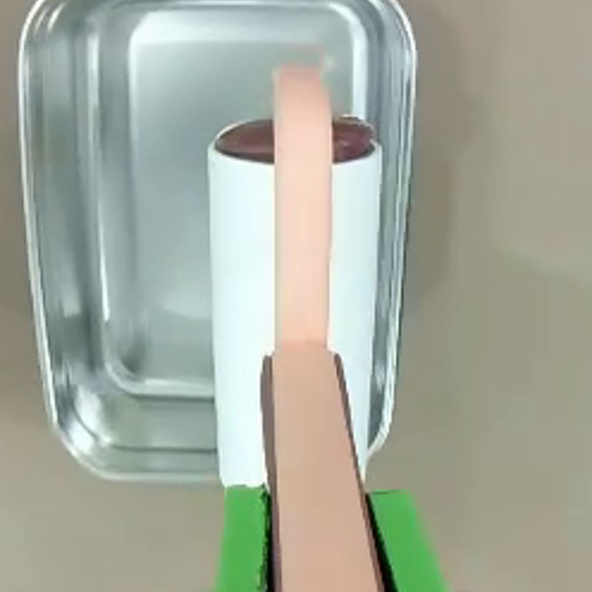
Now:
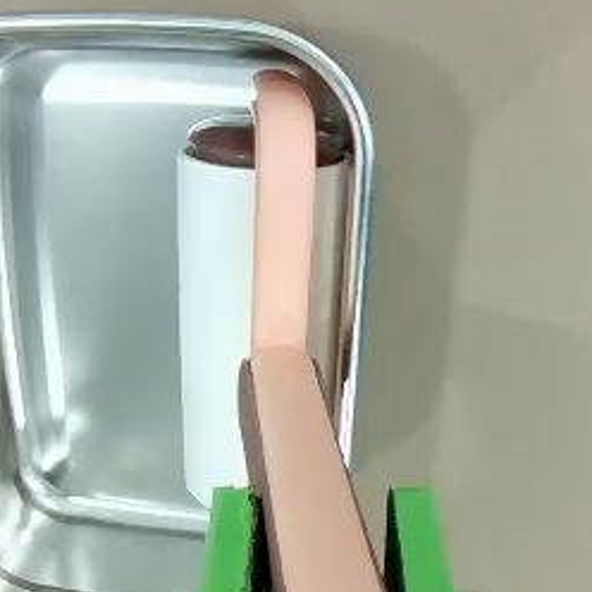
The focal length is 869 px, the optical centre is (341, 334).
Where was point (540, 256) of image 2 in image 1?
[516, 147]
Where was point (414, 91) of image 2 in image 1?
[418, 26]
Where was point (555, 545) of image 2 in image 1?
[541, 388]
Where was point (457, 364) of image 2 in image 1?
[457, 236]
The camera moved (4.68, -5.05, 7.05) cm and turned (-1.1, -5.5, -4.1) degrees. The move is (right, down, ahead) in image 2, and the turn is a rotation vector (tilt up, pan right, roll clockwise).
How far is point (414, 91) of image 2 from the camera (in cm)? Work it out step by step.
In image 1: (418, 26)
Lens distortion: too large to triangulate
Depth ≈ 23.5 cm
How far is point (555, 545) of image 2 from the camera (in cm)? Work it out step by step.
In image 1: (541, 388)
Lens distortion: too large to triangulate
Depth ≈ 29.6 cm
